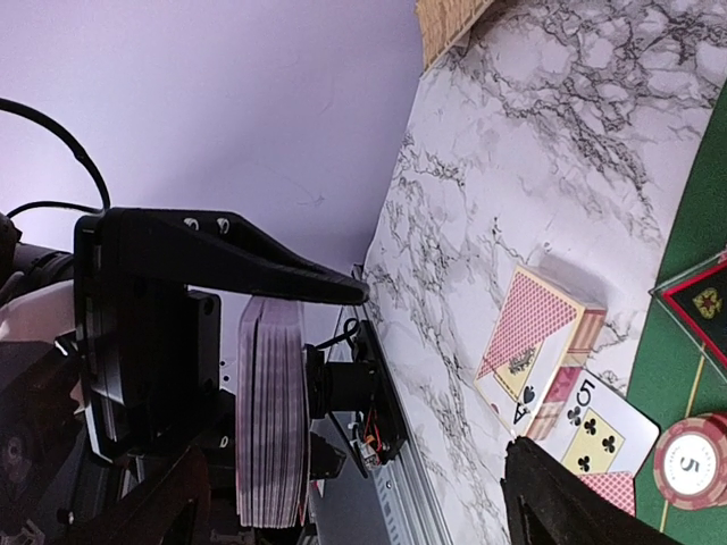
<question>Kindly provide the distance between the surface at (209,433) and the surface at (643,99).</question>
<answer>10.5 inches</answer>
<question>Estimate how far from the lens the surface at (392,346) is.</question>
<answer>17.8 inches</answer>
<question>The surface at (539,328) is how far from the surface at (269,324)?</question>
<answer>6.7 inches</answer>
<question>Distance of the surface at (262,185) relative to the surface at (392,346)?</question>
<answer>11.3 inches</answer>
